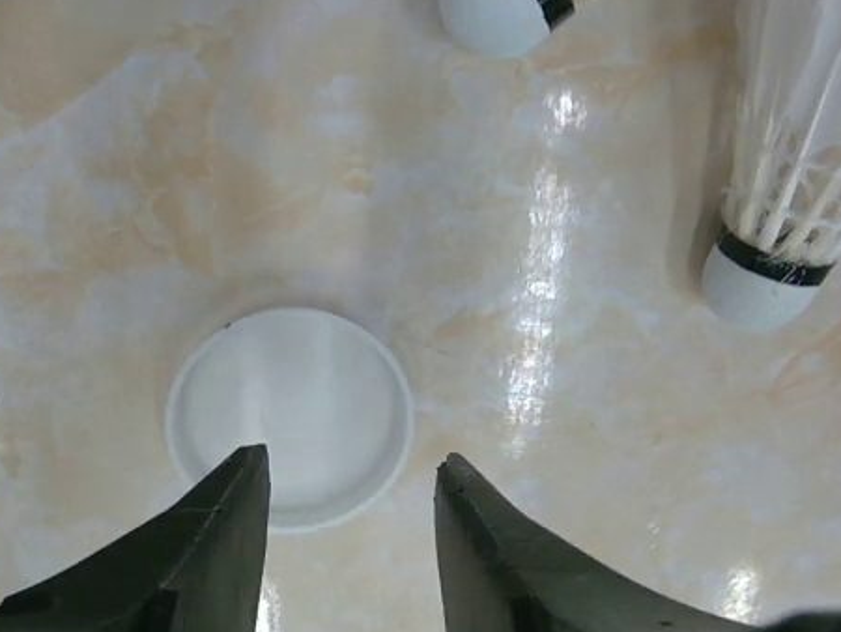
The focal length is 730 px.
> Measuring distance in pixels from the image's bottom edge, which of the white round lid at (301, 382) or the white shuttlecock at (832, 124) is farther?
the white shuttlecock
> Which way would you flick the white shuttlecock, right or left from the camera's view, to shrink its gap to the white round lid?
left
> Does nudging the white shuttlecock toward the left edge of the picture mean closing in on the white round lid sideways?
yes
